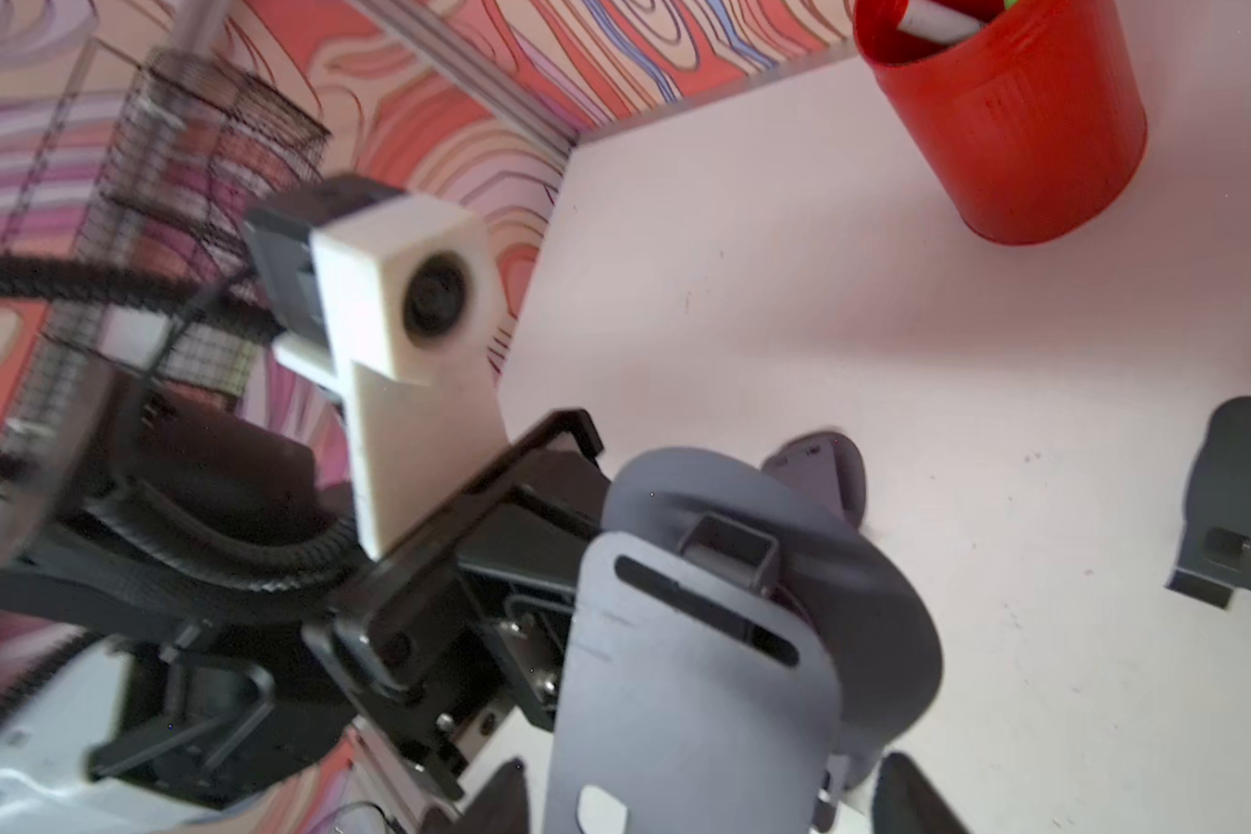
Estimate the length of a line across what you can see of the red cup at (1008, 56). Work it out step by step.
Real size ≈ 11.6 cm
Opposite edges: (881, 89), (1120, 28)
Apparent size = √((1120 − 881)² + (89 − 28)²) = 247 px
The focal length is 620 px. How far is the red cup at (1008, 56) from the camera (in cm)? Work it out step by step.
Depth = focal length × real size / apparent size = 620 × 11.6 / 247 = 29.1 cm
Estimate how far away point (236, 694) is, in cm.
22.1
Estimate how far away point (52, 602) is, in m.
0.182
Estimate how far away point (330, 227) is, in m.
0.136
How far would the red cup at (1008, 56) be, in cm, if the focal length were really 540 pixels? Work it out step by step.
Depth = focal length × real size / apparent size = 540 × 11.6 / 247 = 25.4 cm
